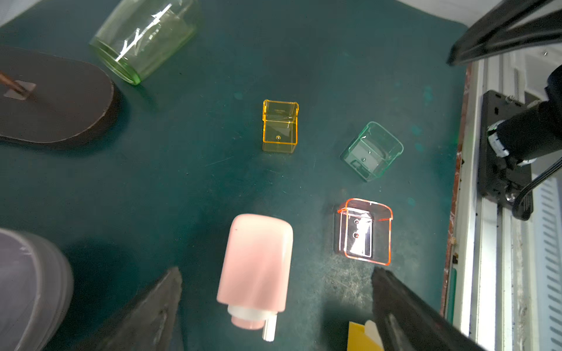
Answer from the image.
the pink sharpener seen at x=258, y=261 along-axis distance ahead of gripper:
44 millimeters
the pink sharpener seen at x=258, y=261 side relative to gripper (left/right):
left
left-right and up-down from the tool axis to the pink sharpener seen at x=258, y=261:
left: 15 millimeters, down: 41 millimeters
